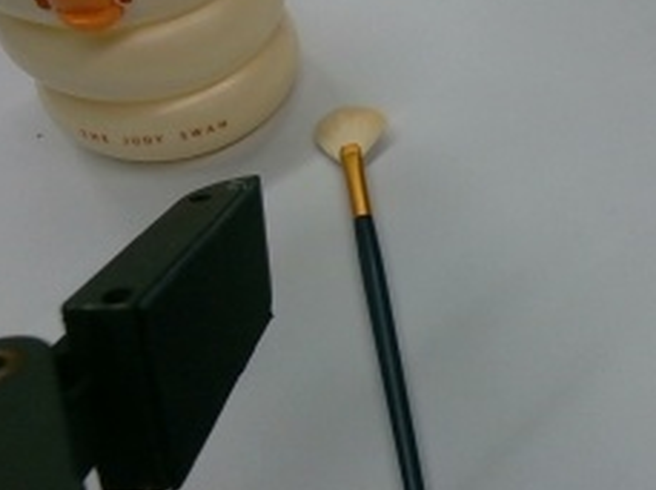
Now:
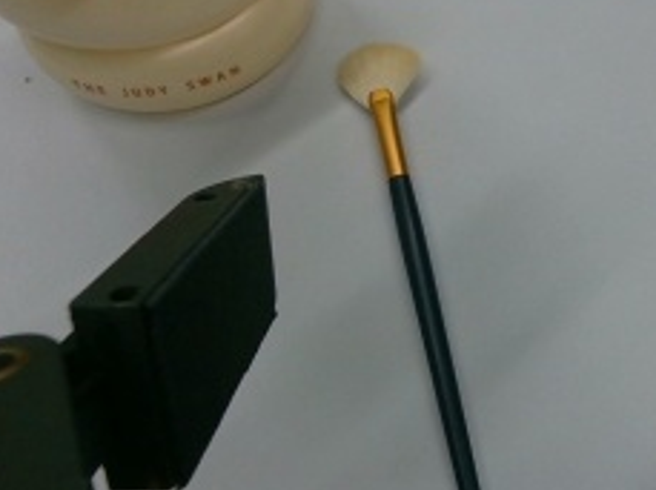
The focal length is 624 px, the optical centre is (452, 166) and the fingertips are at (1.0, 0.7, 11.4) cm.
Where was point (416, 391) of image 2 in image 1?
[371, 409]
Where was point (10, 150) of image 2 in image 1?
[15, 193]
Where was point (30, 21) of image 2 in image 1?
[48, 75]
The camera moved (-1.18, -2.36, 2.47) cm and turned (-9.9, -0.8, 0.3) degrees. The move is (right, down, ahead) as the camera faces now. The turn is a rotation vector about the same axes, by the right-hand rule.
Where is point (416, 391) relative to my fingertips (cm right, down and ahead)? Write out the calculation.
In image 1: (371, 409)
Lens distortion: small
Without the rotation = (371, 409) rotated by (9.9, 0.8, -0.3) degrees = (385, 292)
Disparity in y = 292 - 391 = -99 px
Pixels from centre = 292 - 166 = 126 px
Depth = (focal length * move down - pixels from centre * move ahead) / disparity = (624 * (-2.36) - 126 * 2.47) / (-99) = (-1472.64 - 311.22) / (-99) = -1783.86 / (-99) = 18.0 cm
Right of the camera = (x - centre x) * depth / focal length = (416 - 452) * 18.0 / 624 = -1.0 cm
Down from the camera = (y - centre y) * depth / focal length = (391 - 166) * 18.0 / 624 = 6.5 cm
Offset = (right, down, depth) - fingertips = (-1.0, 6.5, 18.0) - (1.0, 0.7, 11.4) = (-2.0, 5.8, 6.6) cm
Between the fingers? no
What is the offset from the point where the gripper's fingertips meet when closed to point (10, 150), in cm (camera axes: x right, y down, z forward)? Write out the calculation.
In image 1: (15, 193)
Lens distortion: small
Without the rotation = (15, 193) rotated by (9.9, 0.8, -0.3) degrees = (25, 87)
Disparity in y = 87 - 150 = -63 px
Pixels from centre = 87 - 166 = -79 px
Depth = (focal length * move down - pixels from centre * move ahead) / disparity = (624 * (-2.36) - (-79) * 2.47) / (-63) = (-1472.64 - (-195.13)) / (-63) = -1277.51 / (-63) = 20.3 cm
Right of the camera: about -14.6 cm
Down from the camera: about -0.5 cm
Offset = (right, down, depth) - fingertips = (-14.6, -0.5, 20.3) - (1.0, 0.7, 11.4) = (-15.6, -1.2, 8.9) cm
Between the fingers? no
